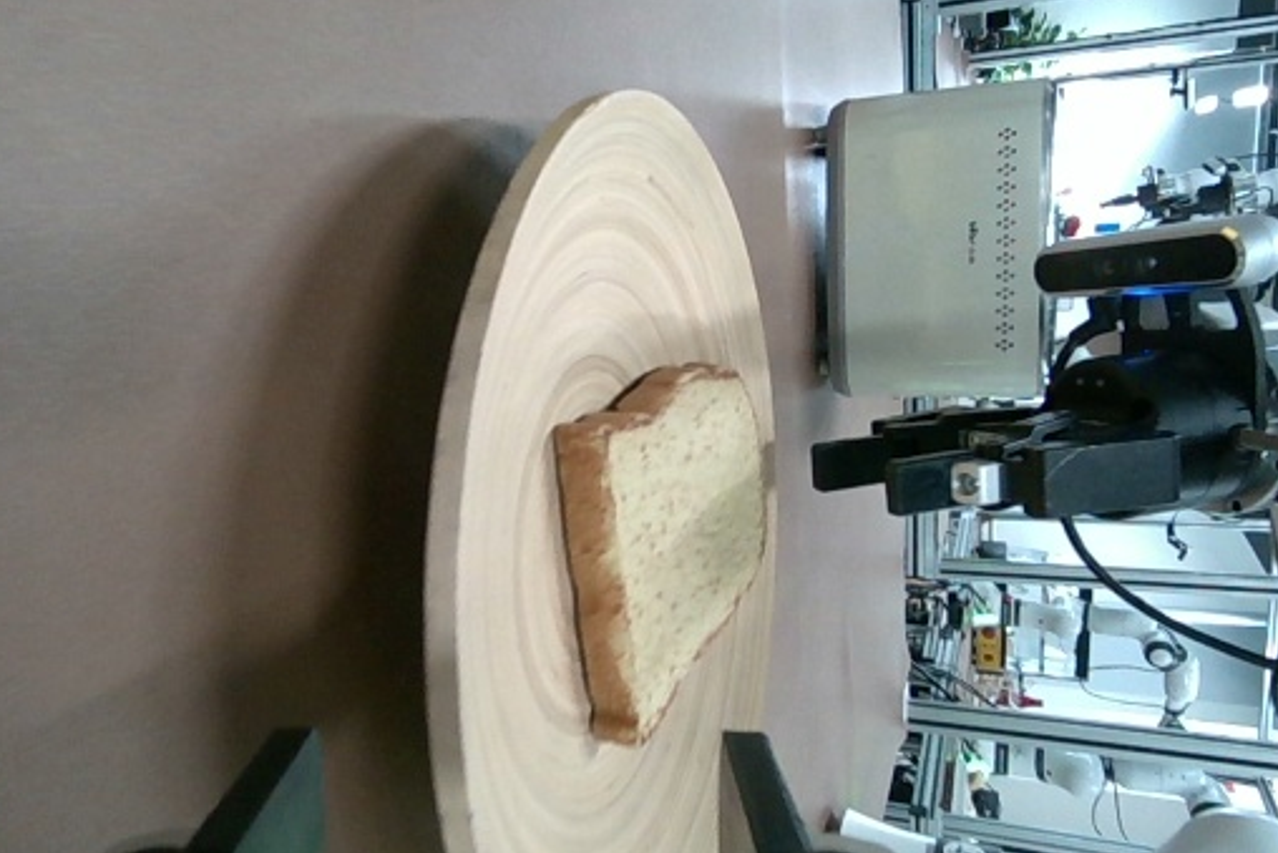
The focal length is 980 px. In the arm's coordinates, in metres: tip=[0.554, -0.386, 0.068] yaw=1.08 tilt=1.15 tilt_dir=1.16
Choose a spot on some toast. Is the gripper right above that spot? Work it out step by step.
Toast: at (672, 534)
Going straight down, the gripper lands at: (185, 754)
Error right in the picture ≈ 0.200 m
Error up in the picture ≈ 0.024 m
Picture right, in the arm's axes = (cos(yaw), sin(yaw)) = (cos(1.08), sin(1.08)) = (0.471, 0.882)
Picture up, in the arm's axes = (-sin(yaw), cos(yaw)) = (-0.882, 0.471)
Move = error right × picture right + error up × picture up = 0.200 × (0.471, 0.882) + 0.024 × (-0.882, 0.471) = (0.073, 0.188) m
New position = tip + move = (0.554, -0.386) + (0.073, 0.188) = (0.627, -0.198) m
Distance to move = √(0.073² + 0.188²) = 0.202 m
Lined up (within 0.02 m)? 0.202 ≥ 0.02, so no
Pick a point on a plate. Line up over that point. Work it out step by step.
Plate: at (539, 459)
Going straight down, the gripper lands at: (185, 754)
Error right in the picture ≈ 0.133 m
Error up in the picture ≈ 0.055 m
Picture right, in the arm's axes = (cos(yaw), sin(yaw)) = (cos(1.08), sin(1.08)) = (0.471, 0.882)
Picture up, in the arm's axes = (-sin(yaw), cos(yaw)) = (-0.882, 0.471)
Move = error right × picture right + error up × picture up = 0.133 × (0.471, 0.882) + 0.055 × (-0.882, 0.471) = (0.014, 0.143) m
New position = tip + move = (0.554, -0.386) + (0.014, 0.143) = (0.568, -0.243) m
Distance to move = √(0.014² + 0.143²) = 0.144 m
Already lined up (within 0.02 m)? 0.144 ≥ 0.02, so no
